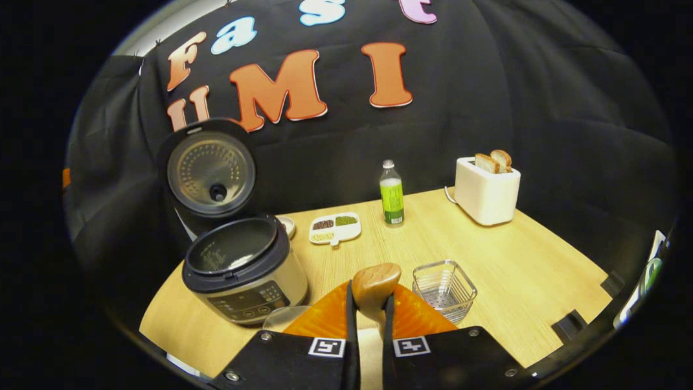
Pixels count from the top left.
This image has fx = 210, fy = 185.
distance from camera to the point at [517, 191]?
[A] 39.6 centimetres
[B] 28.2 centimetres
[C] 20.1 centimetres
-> A
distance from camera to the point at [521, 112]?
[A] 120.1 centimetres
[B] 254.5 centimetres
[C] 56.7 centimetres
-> C
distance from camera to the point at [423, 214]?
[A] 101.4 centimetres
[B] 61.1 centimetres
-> B
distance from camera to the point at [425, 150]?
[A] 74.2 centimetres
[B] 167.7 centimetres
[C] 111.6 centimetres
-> A
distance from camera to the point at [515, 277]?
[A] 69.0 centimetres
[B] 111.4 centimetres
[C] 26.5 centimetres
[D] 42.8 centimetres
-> C
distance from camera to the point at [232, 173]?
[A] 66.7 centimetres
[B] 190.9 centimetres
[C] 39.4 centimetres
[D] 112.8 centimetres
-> C
